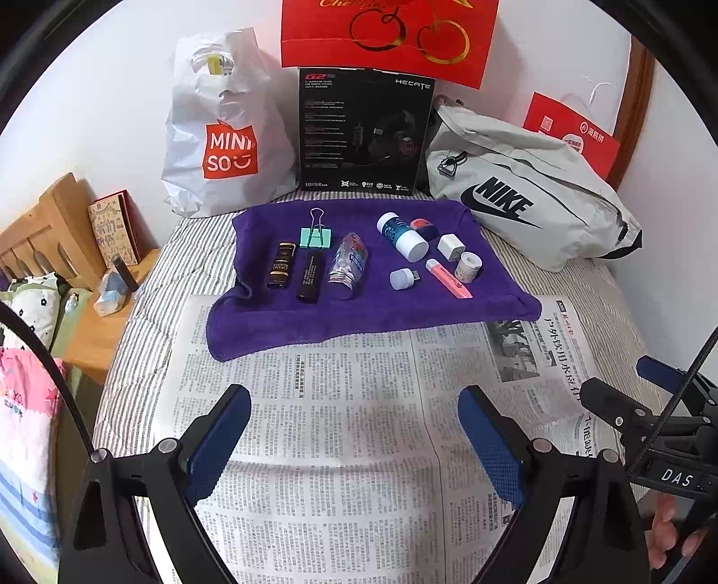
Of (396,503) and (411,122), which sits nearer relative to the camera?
(396,503)

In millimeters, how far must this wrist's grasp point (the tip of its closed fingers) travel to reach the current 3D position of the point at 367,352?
155

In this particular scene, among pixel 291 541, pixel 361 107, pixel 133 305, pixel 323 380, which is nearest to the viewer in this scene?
pixel 291 541

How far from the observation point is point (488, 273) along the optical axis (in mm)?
343

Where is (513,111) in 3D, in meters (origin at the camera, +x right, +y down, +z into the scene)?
(0.331, -0.419, 0.388)

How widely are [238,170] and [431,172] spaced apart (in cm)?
33.2

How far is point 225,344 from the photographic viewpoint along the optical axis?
0.850 feet

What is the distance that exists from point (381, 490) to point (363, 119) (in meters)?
0.48

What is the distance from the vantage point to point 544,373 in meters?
0.27

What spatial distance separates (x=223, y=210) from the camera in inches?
16.20

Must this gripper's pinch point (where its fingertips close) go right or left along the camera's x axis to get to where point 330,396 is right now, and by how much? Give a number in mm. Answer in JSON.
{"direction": "left", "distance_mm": 23}

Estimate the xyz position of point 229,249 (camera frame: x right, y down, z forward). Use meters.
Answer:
(-0.186, -0.091, 0.370)

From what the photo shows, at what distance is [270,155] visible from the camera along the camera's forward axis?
1.172 feet

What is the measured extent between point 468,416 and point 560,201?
403 mm

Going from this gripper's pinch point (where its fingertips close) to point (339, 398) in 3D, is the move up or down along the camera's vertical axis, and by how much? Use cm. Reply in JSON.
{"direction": "down", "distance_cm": 4.7}

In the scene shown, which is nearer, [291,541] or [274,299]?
[291,541]

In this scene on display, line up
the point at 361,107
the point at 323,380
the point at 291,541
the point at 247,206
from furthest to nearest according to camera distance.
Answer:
the point at 247,206
the point at 361,107
the point at 323,380
the point at 291,541

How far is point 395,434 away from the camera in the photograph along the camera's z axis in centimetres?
23.0

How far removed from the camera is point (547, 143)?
305mm

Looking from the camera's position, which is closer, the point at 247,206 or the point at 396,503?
the point at 396,503

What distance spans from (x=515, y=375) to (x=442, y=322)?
0.358 feet

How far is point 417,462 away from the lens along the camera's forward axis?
0.690ft

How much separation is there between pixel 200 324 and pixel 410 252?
0.896 feet

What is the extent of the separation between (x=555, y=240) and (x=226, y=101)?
509mm

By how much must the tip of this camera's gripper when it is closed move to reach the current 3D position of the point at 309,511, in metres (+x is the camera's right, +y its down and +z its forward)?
(-0.036, 0.125, 0.047)

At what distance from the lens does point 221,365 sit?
261 mm

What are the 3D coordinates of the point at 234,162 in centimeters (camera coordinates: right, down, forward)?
(-17.5, -21.6, 33.0)
